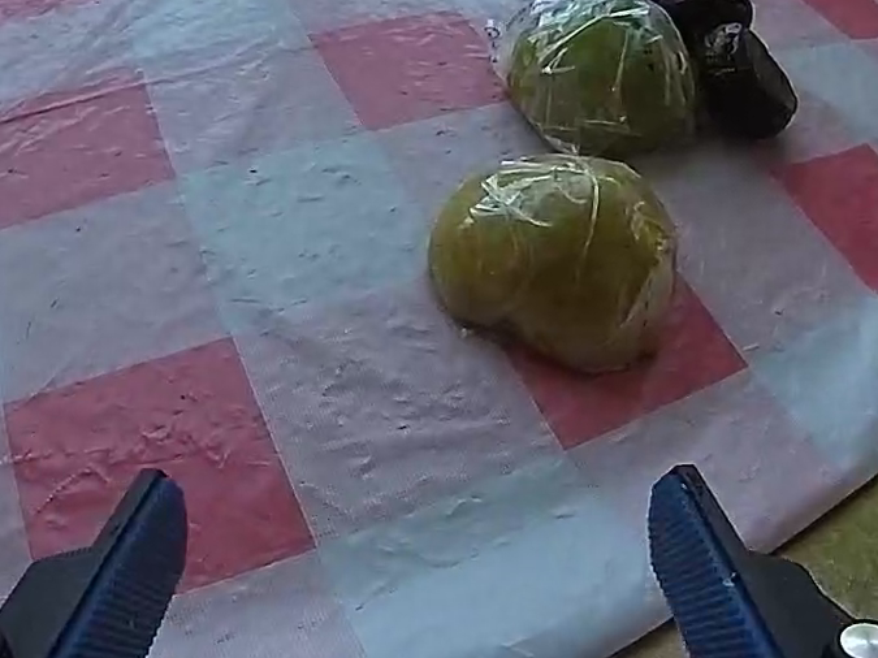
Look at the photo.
If you slide a sheet of paper up over the printed photo from its bottom edge, which of the green fruit located at (600, 65) or the yellow-green fruit located at (557, 254) gets hidden first? Answer: the yellow-green fruit
If you slide a card upward over the picture from the bottom, which of the green fruit located at (600, 65) or the yellow-green fruit located at (557, 254) disappears later? Answer: the green fruit
If the robot shifts sideways to the camera's right, does it go toward or away from the green fruit located at (600, 65)? Answer: toward
